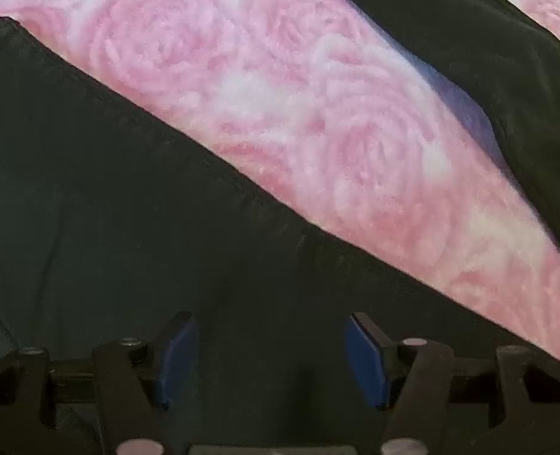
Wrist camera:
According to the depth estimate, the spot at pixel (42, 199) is 22.7 cm from the camera.
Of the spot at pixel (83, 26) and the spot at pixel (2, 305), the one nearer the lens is the spot at pixel (2, 305).
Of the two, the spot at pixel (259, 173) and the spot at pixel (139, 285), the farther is the spot at pixel (259, 173).
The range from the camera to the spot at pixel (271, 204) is 24.2 cm.
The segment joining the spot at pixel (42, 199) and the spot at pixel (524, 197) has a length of 31.1 cm.
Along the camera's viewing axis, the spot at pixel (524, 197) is 29.0 cm out.
